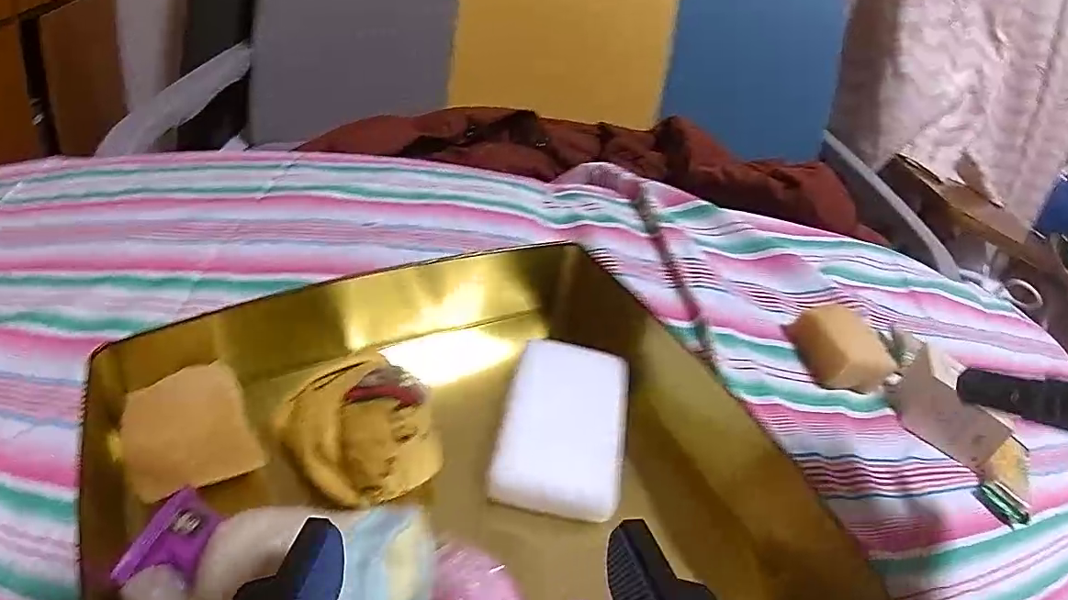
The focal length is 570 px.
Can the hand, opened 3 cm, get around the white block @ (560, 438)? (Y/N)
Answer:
N
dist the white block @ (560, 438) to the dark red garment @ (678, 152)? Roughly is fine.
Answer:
67 cm
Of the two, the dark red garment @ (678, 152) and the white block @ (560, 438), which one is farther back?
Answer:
The dark red garment
